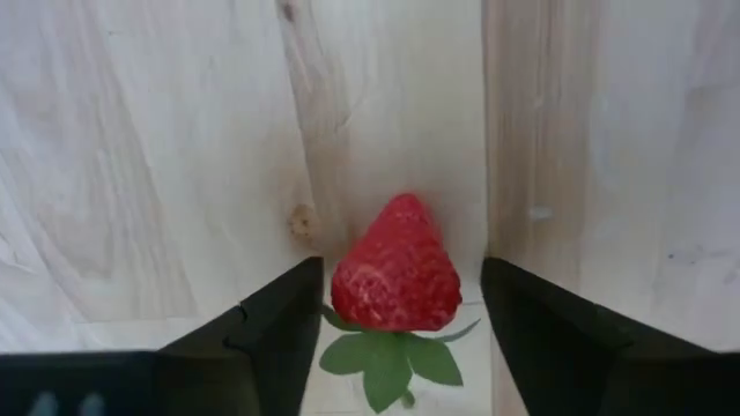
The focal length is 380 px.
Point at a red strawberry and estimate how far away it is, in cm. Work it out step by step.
Position in the image: (397, 279)
Edge pixels: (359, 242), (452, 317)
Apparent size = √((452 - 359)² + (317 - 242)²) = 119 px
Physical size ≈ 2.9 cm
Distance from the camera = focal length × physical size / apparent size = 380 × 2.9 / 119 = 9.3 cm
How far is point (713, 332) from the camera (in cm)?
11.5
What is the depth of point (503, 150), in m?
0.099
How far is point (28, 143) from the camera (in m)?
0.108
